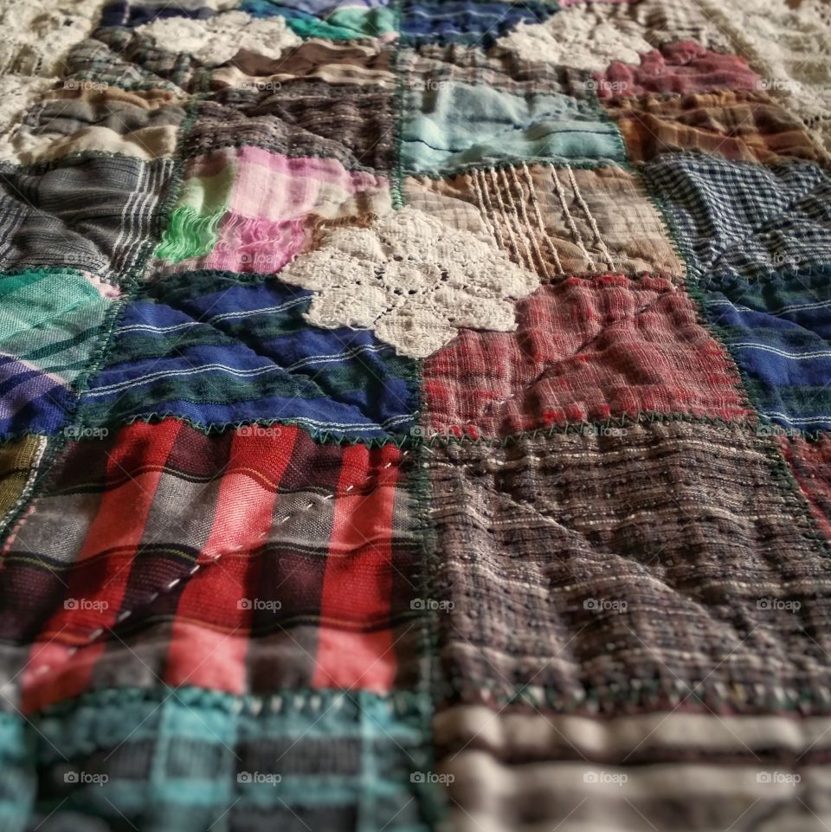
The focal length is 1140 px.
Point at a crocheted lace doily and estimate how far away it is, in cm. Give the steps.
Pixel: (409, 282)
Edges: (280, 272), (531, 290)
Apparent size = sqrt((531 - 280)^2 + (290 - 272)^2) = 252 px
True size ≈ 9.8 cm
Depth = focal length * true size / apparent size = 1140 * 9.8 / 252 = 44.3 cm
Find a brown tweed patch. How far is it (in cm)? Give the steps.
Pixel: (712, 126)
Edges: (612, 116), (809, 137)
Apparent size = sqrt((809 - 612)^2 + (137 - 116)^2) = 198 px
True size ≈ 9.0 cm
Depth = focal length * true size / apparent size = 1140 * 9.0 / 198 = 51.8 cm
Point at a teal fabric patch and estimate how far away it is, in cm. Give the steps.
Pixel: (500, 128)
Edges: (402, 126), (618, 133)
Apparent size = sqrt((618 - 402)^2 + (133 - 126)^2) = 216 px
True size ≈ 9.9 cm
Depth = focal length * true size / apparent size = 1140 * 9.9 / 216 = 52.2 cm
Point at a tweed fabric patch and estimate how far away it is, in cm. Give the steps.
Pixel: (582, 361)
Edges: (426, 384), (719, 345)
Apparent size = sqrt((719 - 426)^2 + (384 - 345)^2) = 296 px
True size ≈ 10.7 cm
Depth = focal length * true size / apparent size = 1140 * 10.7 / 296 = 41.2 cm
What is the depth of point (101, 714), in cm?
31.6
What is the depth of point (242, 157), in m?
0.48
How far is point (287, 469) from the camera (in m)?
0.38
